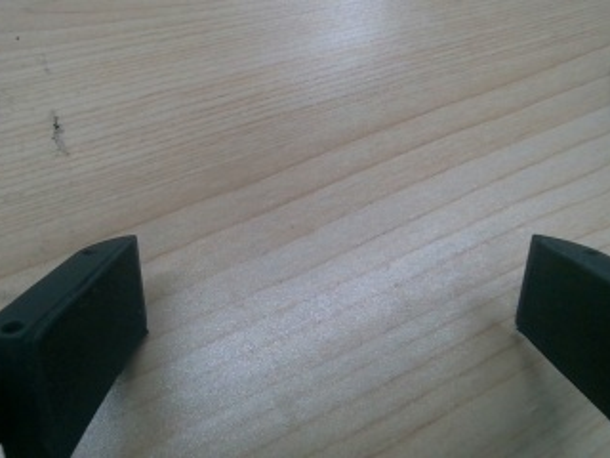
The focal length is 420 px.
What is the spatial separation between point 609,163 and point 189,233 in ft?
0.420

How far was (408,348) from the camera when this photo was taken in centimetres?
10.0

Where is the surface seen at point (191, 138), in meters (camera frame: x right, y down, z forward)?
(-0.035, -0.028, 0.125)

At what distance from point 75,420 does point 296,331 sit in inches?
2.01

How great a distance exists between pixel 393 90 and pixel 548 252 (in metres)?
0.078

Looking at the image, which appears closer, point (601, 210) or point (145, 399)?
point (145, 399)

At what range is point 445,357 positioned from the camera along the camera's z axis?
10.0cm

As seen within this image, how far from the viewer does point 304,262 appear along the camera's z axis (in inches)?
4.28

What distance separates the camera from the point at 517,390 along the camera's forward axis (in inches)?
3.84

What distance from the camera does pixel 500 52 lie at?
0.495 feet

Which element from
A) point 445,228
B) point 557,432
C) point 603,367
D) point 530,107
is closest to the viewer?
point 603,367

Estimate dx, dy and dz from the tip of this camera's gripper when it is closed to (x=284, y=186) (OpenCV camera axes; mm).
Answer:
(-10, -20, 5)

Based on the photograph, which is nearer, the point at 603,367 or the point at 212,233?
the point at 603,367

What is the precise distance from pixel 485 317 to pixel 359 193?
0.151 feet

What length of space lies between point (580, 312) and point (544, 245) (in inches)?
0.55

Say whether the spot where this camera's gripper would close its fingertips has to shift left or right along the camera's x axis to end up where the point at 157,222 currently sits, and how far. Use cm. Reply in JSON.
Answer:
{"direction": "left", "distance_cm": 4.5}

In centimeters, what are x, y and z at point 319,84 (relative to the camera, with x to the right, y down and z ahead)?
(0.5, -4.8, 13.8)

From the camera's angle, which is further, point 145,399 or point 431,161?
point 431,161

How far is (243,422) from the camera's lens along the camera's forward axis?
0.090 metres

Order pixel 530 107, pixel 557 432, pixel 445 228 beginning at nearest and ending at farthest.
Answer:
1. pixel 557 432
2. pixel 445 228
3. pixel 530 107

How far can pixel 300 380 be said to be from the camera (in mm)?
95

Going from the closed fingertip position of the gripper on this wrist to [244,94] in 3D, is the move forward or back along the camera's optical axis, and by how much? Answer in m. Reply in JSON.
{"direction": "forward", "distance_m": 0.020}

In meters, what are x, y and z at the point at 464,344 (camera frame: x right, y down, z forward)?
(0.038, 0.028, 0.102)

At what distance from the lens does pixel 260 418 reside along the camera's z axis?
0.091m

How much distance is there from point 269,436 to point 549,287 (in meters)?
0.065

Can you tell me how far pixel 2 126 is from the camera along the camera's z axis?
0.401ft

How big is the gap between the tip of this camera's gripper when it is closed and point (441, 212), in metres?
0.036
